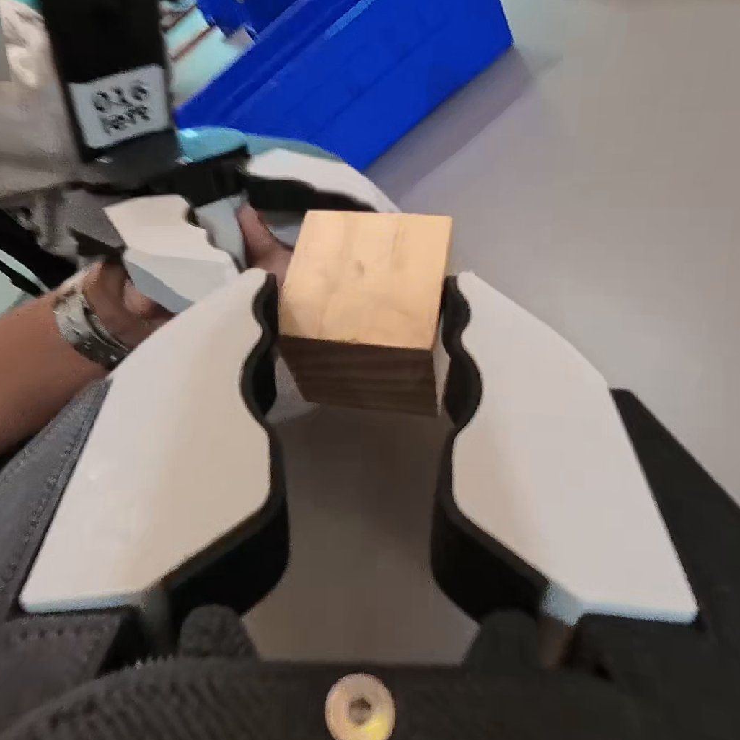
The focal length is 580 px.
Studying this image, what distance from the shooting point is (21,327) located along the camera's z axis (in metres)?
0.364

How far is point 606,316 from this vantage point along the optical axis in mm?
244

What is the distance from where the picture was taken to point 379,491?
0.259m

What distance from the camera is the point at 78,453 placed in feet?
0.268

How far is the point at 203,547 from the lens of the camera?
71 mm

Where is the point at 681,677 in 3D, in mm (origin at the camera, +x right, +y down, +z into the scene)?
(31, 29, 61)

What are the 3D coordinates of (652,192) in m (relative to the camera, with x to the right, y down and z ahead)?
(0.135, -0.087, 0.270)

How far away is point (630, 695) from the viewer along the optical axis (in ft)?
0.183

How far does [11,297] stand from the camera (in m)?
4.009

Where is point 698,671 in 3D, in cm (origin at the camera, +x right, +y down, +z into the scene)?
(3.3, 2.9, 6.2)

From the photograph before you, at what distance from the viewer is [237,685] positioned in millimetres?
55

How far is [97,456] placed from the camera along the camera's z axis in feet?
0.266
